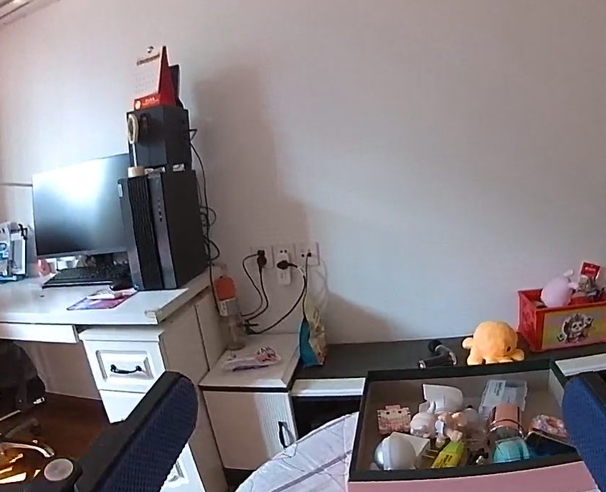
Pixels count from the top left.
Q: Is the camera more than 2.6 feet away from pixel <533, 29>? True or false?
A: True
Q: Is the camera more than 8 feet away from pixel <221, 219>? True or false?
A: False
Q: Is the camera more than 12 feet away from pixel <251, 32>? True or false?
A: False
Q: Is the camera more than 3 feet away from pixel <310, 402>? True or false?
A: True
